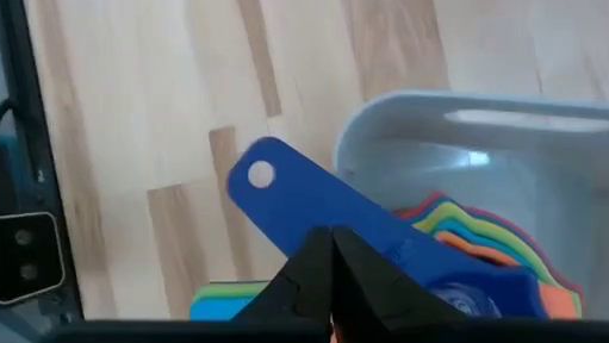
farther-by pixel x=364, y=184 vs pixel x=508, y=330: 17.1 cm
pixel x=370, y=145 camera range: 20.6 cm
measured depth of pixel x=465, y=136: 19.8 cm
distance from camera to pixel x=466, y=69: 20.5 cm
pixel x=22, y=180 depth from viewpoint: 22.4 cm
